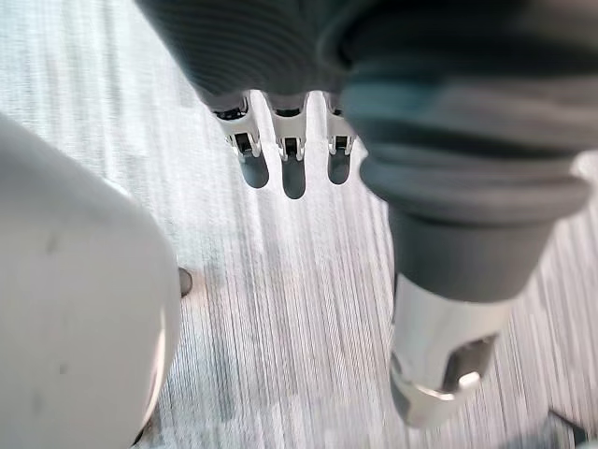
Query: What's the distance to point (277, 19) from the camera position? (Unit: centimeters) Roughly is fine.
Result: 5 centimeters
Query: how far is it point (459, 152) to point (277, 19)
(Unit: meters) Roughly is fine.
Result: 0.04 meters
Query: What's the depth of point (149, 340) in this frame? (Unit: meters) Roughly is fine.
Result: 0.17 meters
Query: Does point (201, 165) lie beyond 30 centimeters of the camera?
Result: yes
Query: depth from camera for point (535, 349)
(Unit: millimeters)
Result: 907 millimeters
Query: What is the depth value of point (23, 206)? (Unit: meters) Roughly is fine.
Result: 0.12 meters
